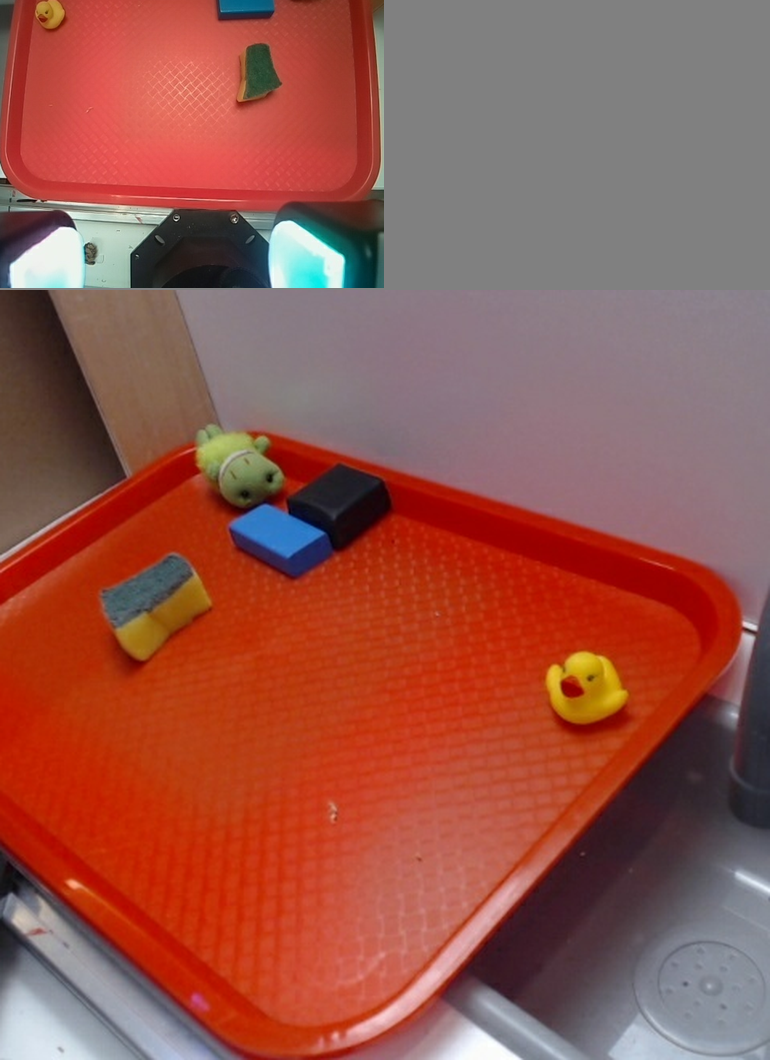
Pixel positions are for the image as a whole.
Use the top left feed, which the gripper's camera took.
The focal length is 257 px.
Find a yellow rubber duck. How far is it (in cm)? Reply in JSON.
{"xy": [50, 14], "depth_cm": 28.5}
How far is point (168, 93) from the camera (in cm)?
28.7
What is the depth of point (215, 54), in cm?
28.8
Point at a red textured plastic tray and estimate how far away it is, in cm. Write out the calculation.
Location: (126, 122)
Edges: (5, 78), (376, 78)
Apparent size = 376 − 5 = 371 px
Actual size ≈ 41.9 cm
Depth = focal length × actual size / apparent size = 257 × 41.9 / 371 = 29.0 cm
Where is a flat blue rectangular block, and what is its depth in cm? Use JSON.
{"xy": [246, 3], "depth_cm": 27.4}
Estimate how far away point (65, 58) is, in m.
0.30
